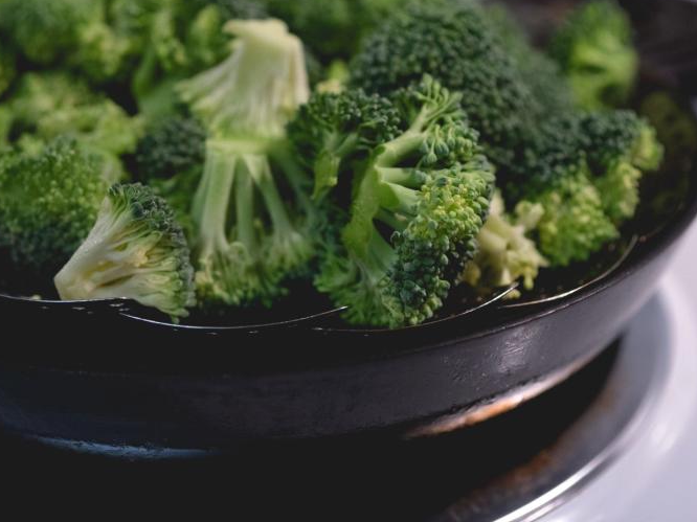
How long is the broccoli at x=248, y=166 from one end to the other?
Options: 0.052 m | 0.037 m | 0.075 m
0.075 m
